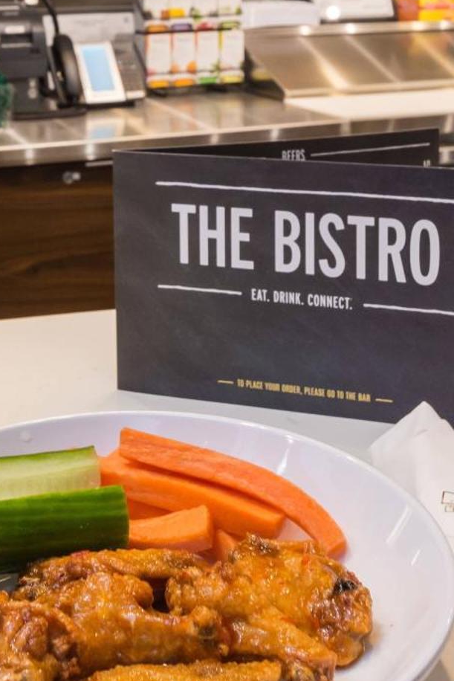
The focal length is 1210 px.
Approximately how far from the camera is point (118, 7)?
138 inches

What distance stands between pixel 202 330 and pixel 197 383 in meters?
0.05

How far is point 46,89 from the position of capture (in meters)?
3.02

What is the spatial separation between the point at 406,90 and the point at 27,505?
287 centimetres

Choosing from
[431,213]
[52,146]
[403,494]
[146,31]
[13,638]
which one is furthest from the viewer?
[146,31]

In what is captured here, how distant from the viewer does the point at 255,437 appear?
920mm

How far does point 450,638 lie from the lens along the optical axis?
78 cm

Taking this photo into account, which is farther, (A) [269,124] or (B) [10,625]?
(A) [269,124]

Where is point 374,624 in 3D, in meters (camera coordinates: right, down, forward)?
(0.08, 0.16, 0.73)

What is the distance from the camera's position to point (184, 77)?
10.8ft

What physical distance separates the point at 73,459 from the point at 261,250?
35cm

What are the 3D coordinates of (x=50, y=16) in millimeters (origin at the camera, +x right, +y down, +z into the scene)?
(-486, -890, 3234)

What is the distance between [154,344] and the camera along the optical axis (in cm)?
115

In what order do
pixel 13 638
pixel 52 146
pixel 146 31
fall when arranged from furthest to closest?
pixel 146 31 > pixel 52 146 > pixel 13 638

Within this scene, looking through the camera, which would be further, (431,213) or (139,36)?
(139,36)

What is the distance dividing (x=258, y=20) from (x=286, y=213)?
2.51 metres

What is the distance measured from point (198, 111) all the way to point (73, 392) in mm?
2004

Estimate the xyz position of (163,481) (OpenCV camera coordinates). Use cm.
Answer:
(-4, 10, 86)

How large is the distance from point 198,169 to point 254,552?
17.8 inches

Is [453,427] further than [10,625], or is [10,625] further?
[453,427]

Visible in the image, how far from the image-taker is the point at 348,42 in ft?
11.4

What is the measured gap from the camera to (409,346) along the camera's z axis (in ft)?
3.51

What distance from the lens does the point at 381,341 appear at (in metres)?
1.08
